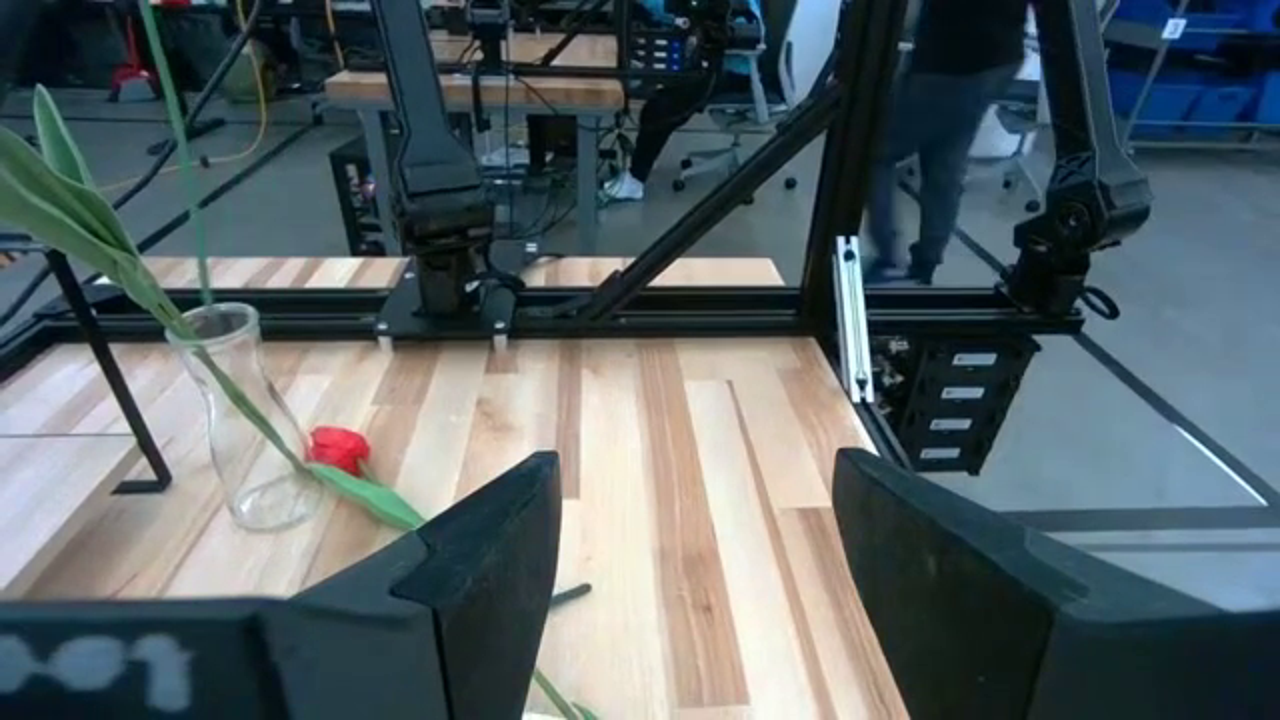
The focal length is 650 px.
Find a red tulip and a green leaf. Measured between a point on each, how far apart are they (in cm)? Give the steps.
Red tulip: at (341, 447), depth ≈ 44.7 cm
Green leaf: at (385, 503), depth ≈ 41.9 cm
Offset across the image ≈ 5.3 cm
Depth offset = 44.7 - 41.9 = 2.8 cm
Distance = √(offset across the image² + depth offset²) = √(5.3² + 2.8²) = 6.0 cm
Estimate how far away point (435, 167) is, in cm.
53.4
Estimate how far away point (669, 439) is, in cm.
50.9
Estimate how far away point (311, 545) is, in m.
0.410
